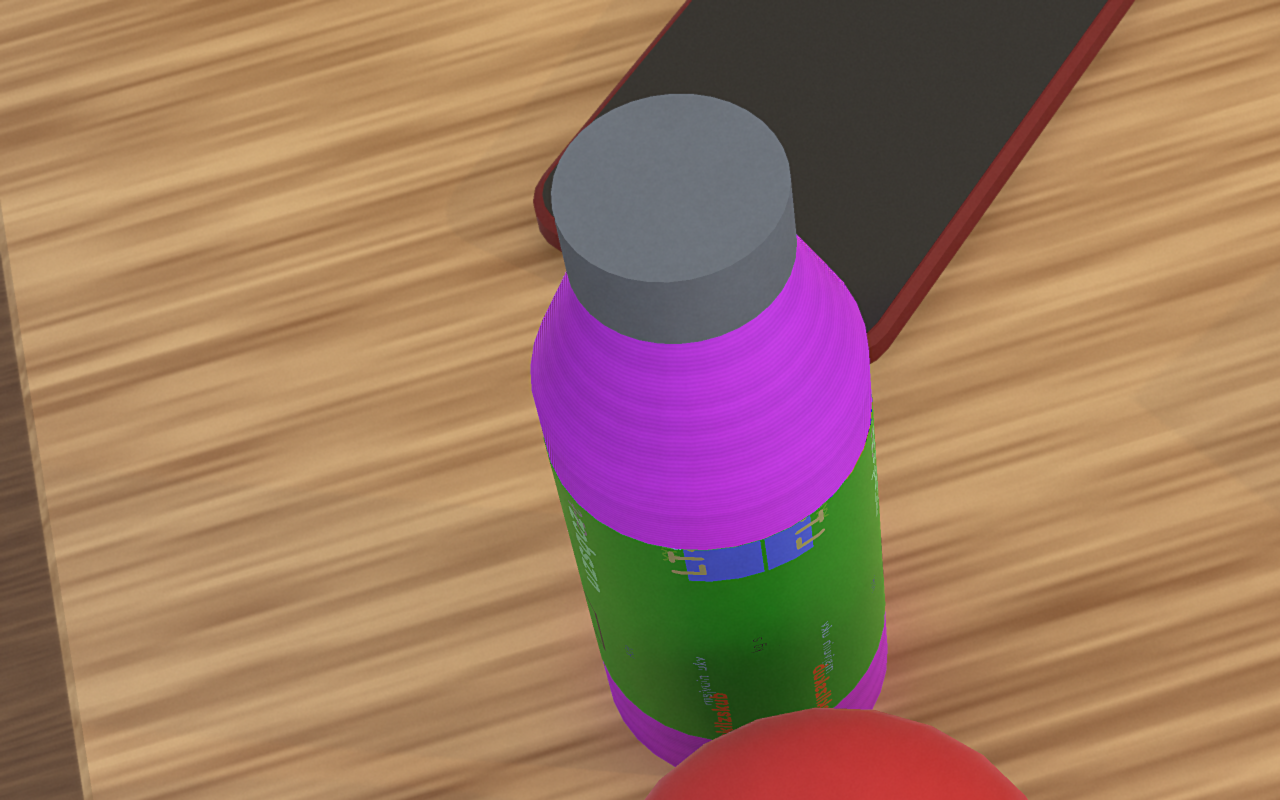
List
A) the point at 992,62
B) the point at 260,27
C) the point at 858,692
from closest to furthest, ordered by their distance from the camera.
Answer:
the point at 858,692, the point at 992,62, the point at 260,27

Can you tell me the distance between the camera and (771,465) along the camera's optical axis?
0.327m

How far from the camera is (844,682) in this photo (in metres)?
0.384

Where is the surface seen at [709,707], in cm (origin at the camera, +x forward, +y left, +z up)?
(37.7, -1.1, -4.7)

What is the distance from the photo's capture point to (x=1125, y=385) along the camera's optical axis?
0.432 meters

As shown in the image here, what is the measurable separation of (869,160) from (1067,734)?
117 mm

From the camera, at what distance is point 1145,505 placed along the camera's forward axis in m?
0.419

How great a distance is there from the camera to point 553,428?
1.100 ft

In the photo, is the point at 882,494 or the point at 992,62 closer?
the point at 882,494

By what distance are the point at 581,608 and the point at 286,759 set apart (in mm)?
55

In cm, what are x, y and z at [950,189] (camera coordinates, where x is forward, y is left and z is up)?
(45.0, -5.6, 3.8)

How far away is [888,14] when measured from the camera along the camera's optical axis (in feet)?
1.560

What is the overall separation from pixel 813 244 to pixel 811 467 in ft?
0.401

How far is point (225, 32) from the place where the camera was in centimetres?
50.4

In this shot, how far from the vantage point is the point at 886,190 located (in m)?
0.452

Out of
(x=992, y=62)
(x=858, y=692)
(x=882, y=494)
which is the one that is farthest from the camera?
(x=992, y=62)

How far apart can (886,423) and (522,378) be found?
66 mm

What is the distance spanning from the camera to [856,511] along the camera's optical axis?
352mm

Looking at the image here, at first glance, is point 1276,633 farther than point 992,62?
No

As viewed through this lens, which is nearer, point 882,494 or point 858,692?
point 858,692

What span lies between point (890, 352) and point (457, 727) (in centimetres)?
10.2

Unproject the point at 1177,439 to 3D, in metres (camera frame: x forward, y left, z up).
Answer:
(0.425, -0.092, -0.007)

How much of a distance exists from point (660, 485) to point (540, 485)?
0.109 metres
